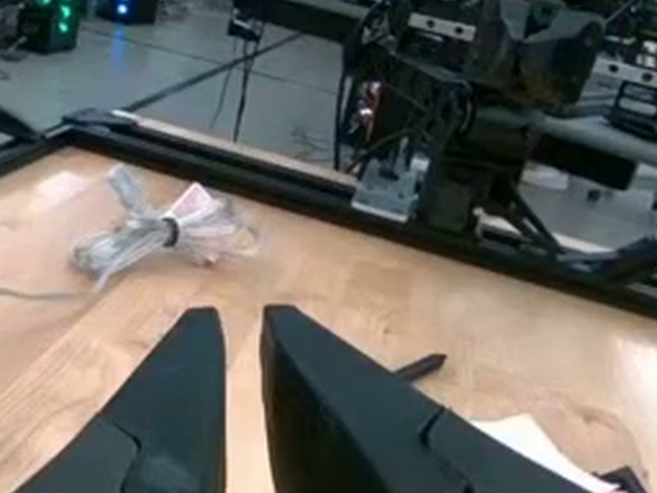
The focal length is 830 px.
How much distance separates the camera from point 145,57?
5019mm

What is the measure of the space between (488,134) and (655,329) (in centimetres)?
20.2

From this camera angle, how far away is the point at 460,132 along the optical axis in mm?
744

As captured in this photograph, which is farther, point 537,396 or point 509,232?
point 509,232

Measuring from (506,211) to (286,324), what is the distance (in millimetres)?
713

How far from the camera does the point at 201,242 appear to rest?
0.598 metres

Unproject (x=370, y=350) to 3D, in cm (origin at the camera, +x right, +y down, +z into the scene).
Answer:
(2.4, 6.6, 55.8)

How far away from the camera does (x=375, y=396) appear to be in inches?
3.20

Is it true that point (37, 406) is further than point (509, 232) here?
No

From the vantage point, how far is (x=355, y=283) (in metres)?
0.657

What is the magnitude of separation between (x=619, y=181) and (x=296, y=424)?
1158 mm

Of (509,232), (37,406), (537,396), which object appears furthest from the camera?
(509,232)

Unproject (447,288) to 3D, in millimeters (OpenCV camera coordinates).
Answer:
(90, 32, 697)

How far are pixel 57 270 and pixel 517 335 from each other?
33.4 centimetres

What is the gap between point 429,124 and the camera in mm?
756

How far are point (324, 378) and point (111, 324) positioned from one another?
0.429 m

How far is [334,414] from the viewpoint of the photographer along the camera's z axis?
0.255 feet

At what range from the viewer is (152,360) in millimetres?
88

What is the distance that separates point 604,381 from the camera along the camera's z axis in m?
0.616

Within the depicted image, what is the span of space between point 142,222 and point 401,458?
52.2 centimetres

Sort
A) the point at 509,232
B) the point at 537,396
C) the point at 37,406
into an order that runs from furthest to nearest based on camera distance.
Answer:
the point at 509,232, the point at 537,396, the point at 37,406

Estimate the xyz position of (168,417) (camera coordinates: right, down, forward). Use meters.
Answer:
(-0.014, 0.015, 0.074)
